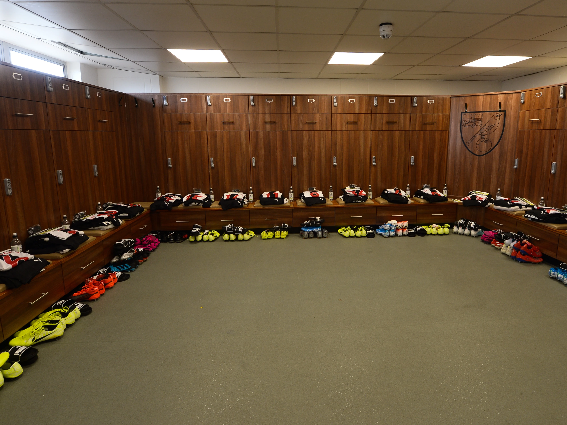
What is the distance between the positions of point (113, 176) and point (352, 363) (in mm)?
4384

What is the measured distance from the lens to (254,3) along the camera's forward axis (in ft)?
9.43

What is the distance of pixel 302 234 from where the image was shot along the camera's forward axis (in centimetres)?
564

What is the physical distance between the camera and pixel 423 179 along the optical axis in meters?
6.38

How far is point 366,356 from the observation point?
8.05 feet

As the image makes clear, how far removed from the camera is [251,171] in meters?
6.23

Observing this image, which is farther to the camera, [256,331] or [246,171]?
[246,171]

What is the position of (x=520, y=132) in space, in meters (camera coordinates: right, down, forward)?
(3.81, -1.28, 5.29)

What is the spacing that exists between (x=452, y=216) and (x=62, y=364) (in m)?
5.92

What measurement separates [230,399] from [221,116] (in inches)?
194

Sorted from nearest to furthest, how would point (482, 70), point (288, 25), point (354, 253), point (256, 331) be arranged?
point (256, 331)
point (288, 25)
point (354, 253)
point (482, 70)

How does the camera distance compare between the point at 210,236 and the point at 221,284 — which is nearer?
the point at 221,284

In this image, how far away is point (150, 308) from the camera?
10.8 feet

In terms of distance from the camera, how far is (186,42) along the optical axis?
4071mm

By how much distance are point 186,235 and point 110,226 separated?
1.64 metres

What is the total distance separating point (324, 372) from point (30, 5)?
3.88m

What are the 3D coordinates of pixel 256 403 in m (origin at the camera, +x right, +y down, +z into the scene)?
(-0.16, 1.17, 2.06)

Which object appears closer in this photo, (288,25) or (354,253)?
(288,25)

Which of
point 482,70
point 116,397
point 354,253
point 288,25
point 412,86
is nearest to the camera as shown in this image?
point 116,397

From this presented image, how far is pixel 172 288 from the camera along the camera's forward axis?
3731 millimetres

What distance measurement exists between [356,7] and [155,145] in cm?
430

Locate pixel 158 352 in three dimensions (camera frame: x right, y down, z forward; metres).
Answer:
(-0.94, 1.06, 2.58)

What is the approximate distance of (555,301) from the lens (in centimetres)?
323
